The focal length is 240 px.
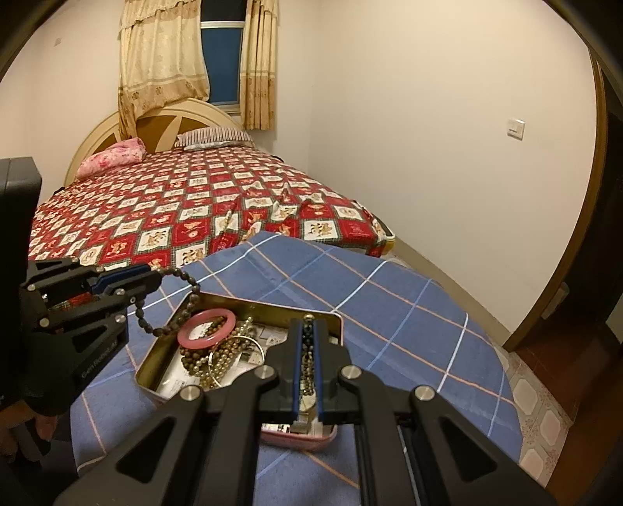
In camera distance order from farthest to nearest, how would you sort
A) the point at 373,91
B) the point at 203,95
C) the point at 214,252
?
1. the point at 203,95
2. the point at 373,91
3. the point at 214,252

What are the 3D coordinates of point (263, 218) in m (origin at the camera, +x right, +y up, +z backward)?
(-0.092, 0.107, -0.535)

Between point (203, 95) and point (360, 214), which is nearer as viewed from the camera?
point (360, 214)

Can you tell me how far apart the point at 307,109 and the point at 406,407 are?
2.681m

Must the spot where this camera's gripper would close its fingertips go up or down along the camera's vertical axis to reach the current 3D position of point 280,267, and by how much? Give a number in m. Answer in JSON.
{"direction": "up", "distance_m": 0.032}

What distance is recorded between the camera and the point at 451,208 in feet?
3.772

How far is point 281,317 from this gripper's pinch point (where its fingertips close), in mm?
170

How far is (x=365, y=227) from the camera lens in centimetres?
60.9

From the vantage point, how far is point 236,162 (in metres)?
1.151

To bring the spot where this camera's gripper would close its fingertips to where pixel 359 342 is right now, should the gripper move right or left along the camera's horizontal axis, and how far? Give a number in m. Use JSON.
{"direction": "right", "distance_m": 0.072}

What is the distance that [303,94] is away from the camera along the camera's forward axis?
2022 millimetres

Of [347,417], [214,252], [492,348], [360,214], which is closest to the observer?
[347,417]

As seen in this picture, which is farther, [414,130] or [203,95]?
[203,95]

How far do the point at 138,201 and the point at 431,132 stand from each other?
1.513m

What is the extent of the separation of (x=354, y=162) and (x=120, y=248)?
1.813m

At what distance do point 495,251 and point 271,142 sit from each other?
2198mm

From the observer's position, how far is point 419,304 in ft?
1.156

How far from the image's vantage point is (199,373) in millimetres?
232

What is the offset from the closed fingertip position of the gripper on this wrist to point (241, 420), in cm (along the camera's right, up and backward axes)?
(-1.8, -0.6, 7.6)

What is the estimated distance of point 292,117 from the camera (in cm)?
214.1

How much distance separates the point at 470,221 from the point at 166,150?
241.3 cm

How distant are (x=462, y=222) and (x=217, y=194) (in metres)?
1.228

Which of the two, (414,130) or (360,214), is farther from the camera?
(414,130)

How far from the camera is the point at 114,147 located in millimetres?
1277

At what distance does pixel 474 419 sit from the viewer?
0.183 metres

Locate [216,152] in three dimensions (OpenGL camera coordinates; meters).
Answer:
(-0.622, 0.803, -1.482)

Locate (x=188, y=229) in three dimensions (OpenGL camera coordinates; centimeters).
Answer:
(-26.5, 8.4, -49.8)
